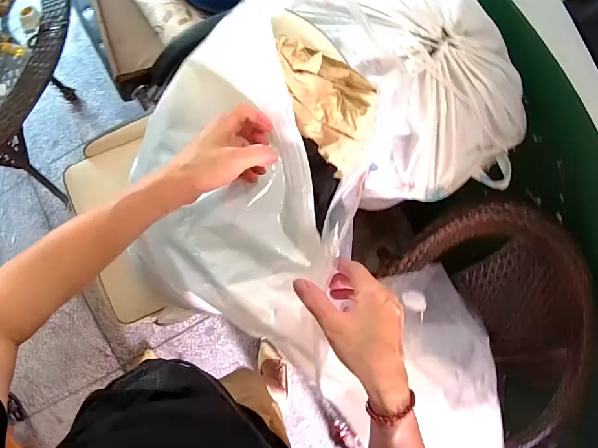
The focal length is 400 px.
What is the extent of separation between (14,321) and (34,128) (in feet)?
4.495

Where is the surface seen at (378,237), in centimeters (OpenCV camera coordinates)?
(33.0, 5.1, 163.0)

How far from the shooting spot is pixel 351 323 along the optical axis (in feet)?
1.071

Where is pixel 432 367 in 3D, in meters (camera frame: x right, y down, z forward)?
(0.222, 0.223, 0.592)

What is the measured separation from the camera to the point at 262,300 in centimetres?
39.9

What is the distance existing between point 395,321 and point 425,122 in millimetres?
457

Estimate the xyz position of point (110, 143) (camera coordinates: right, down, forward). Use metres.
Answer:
(-0.462, -0.213, 0.907)

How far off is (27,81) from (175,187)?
0.605 m

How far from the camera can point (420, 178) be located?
72.9 cm

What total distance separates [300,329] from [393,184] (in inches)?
16.22

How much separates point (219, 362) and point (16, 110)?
3.233ft

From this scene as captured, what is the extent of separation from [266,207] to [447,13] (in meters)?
0.543

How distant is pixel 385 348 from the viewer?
32.1 cm

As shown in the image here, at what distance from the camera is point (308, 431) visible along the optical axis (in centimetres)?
128.8

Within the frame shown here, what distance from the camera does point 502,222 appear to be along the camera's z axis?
814 mm

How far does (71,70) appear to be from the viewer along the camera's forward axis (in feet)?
4.500

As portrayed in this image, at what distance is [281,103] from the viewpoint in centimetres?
39.1

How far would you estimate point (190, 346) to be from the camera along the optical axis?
4.135 feet
